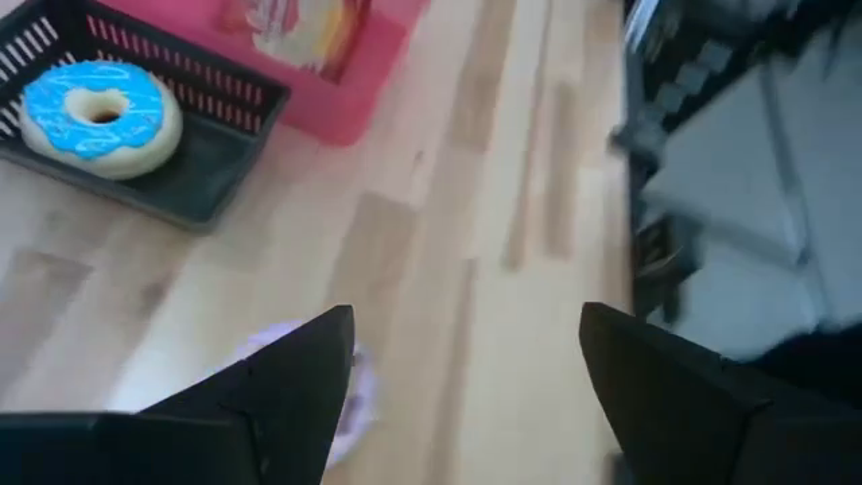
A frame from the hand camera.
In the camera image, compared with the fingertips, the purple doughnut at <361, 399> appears lower.
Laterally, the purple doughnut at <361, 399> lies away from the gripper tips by 5.1 centimeters left.
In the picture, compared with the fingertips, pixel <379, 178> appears higher.
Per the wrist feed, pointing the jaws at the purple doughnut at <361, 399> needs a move down.
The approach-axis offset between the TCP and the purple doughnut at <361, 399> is 10.1 centimeters.
